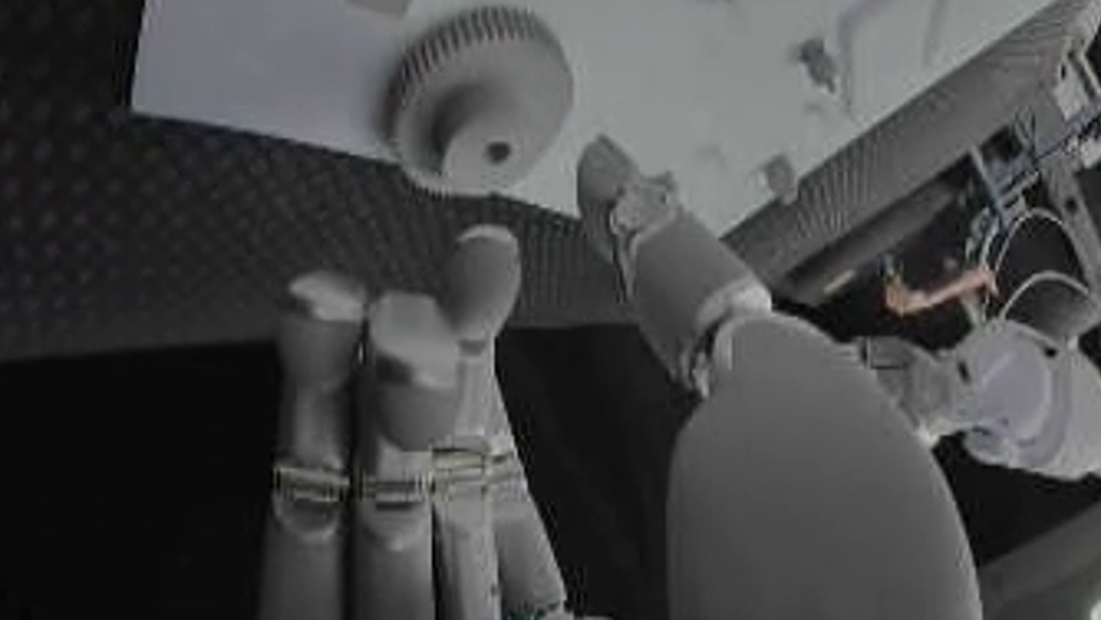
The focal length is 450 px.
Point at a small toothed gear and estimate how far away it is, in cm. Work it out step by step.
Location: (479, 97)
Endpoints: (481, 8), (481, 192)
Size in the image = 192 - 8 = 184 px
True size: about 4.9 cm
Depth = focal length * true size / size in the image = 450 * 4.9 / 184 = 12.0 cm
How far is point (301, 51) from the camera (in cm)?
9.2
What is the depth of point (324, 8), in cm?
8.6
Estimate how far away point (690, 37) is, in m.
0.148
